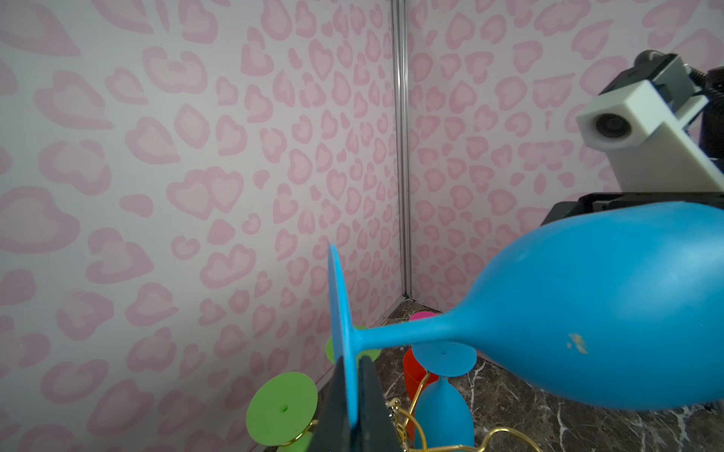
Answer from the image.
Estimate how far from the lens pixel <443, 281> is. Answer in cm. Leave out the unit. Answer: 90.7
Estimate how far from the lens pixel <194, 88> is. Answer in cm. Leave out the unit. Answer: 39.8
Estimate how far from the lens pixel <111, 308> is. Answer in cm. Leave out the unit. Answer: 34.9
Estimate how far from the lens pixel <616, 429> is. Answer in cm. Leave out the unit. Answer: 49.5
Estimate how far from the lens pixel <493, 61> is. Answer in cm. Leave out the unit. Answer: 64.2
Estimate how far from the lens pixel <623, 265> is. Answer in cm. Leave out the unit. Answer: 8.6
